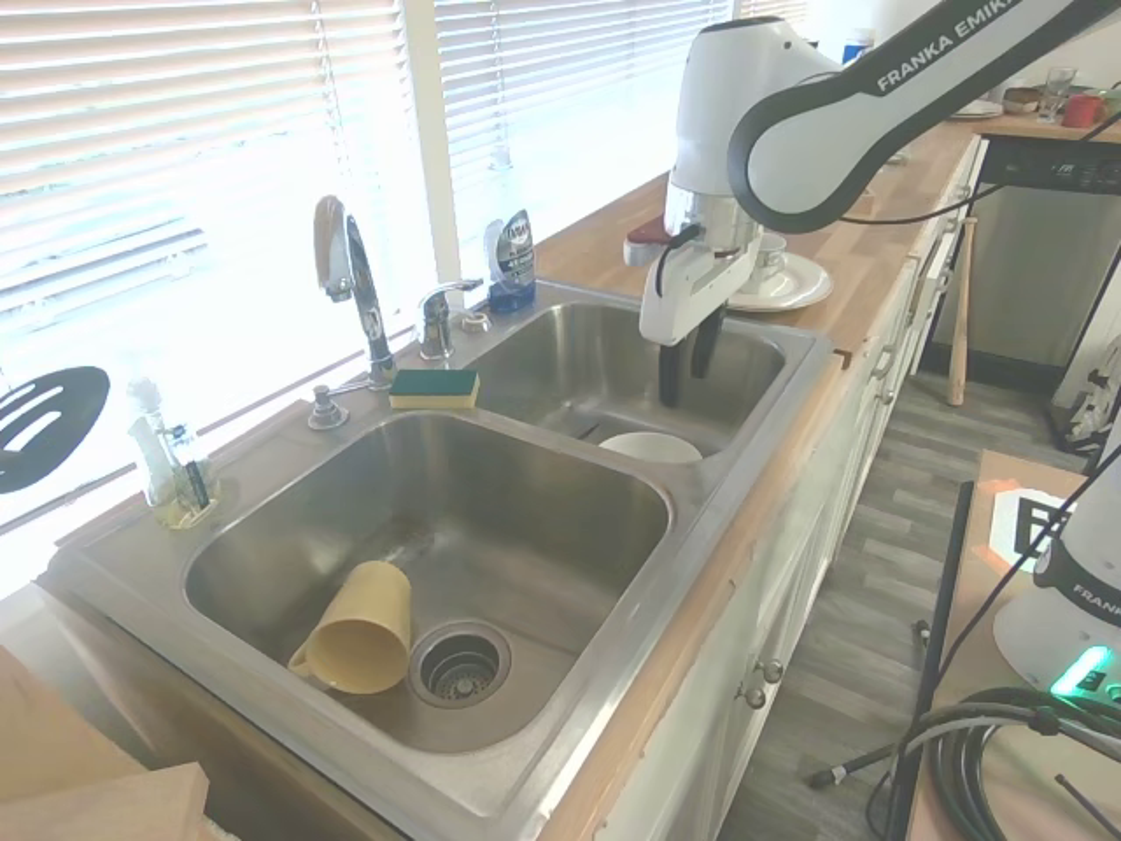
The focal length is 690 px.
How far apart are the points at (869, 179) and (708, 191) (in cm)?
15.4
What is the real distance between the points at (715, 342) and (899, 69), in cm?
35.0
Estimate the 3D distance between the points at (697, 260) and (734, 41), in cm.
17.1
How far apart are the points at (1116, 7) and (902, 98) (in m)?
0.116
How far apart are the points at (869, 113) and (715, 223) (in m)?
0.175
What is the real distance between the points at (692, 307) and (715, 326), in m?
0.115
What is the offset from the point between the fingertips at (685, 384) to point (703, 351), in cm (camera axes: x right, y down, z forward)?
2.2, -3.8, 1.4
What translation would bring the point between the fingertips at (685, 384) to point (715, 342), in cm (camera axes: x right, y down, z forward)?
3.3, -4.6, 0.0
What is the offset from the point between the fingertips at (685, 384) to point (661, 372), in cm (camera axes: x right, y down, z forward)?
-3.5, -1.0, -5.4
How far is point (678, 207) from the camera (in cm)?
61.9
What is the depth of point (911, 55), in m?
0.427
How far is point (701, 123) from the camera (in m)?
0.571
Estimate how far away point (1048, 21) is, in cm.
39.8
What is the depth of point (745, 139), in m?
0.492
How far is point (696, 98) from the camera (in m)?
0.566
